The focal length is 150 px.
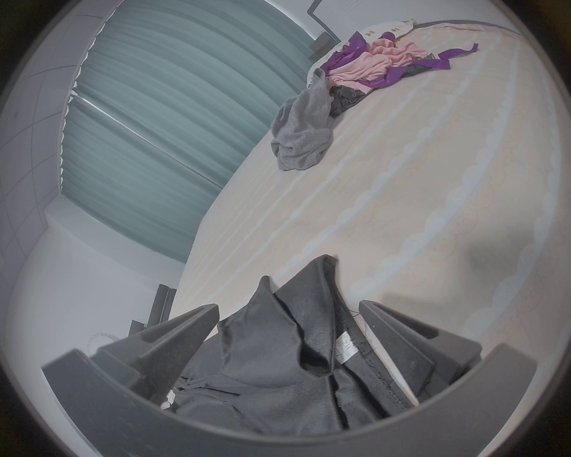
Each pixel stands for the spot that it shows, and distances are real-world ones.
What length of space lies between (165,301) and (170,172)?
5.503ft

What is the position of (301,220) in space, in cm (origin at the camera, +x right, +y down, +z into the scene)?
(2.3, -1.2, 22.9)

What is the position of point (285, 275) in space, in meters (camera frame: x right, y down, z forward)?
(0.000, 0.062, 0.199)

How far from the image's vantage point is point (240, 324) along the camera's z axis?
0.21 m

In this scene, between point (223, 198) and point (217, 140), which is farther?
point (217, 140)

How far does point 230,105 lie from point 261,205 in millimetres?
1323

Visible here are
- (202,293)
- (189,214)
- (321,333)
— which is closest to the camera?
(321,333)

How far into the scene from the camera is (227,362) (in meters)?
0.18

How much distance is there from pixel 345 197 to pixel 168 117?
1.75 metres

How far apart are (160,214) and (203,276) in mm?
1822

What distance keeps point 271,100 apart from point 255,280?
1.50m

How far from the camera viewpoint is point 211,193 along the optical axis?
1604mm

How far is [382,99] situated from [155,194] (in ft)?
7.19

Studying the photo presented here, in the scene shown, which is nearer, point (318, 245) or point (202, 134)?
point (318, 245)

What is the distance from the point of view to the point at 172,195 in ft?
5.08

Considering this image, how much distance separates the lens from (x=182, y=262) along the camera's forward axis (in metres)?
2.32

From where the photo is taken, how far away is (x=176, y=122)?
3.514 ft

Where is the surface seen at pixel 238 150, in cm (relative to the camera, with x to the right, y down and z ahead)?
(-45.4, -75.6, 135.7)

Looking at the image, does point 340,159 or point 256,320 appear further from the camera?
point 340,159

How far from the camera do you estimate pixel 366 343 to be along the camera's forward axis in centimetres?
9.4

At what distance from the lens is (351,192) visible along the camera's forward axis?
0.18m

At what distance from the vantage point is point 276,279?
8.19 inches

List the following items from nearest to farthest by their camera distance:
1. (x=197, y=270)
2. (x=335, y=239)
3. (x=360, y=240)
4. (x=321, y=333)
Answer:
1. (x=321, y=333)
2. (x=360, y=240)
3. (x=335, y=239)
4. (x=197, y=270)
